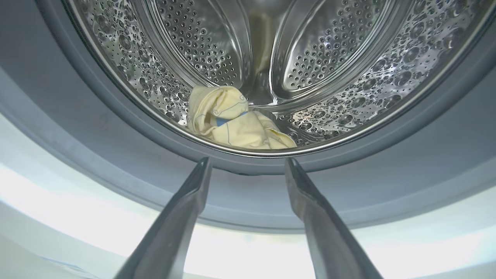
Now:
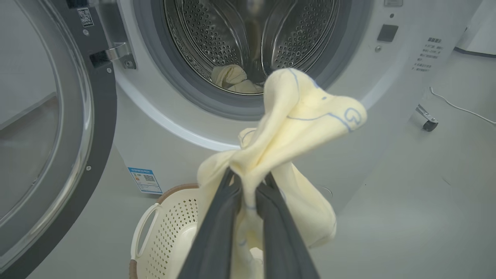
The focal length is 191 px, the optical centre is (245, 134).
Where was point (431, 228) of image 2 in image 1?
out of view
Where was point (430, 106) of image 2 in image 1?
hidden
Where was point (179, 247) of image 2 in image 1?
out of view
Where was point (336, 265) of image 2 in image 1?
out of view
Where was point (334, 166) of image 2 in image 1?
out of view
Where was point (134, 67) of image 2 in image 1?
out of view
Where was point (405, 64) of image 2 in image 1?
out of view
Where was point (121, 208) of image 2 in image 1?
out of view
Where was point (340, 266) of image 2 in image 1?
out of view
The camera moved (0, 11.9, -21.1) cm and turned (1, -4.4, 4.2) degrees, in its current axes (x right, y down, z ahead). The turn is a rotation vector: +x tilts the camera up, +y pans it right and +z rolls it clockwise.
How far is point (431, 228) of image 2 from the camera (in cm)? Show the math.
Match in image 1: out of view, so can't triangulate
Depth by eye ≈ 51.5 cm
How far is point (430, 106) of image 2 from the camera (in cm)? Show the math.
Match in image 1: hidden, so can't triangulate
Depth by eye ≈ 104.8 cm
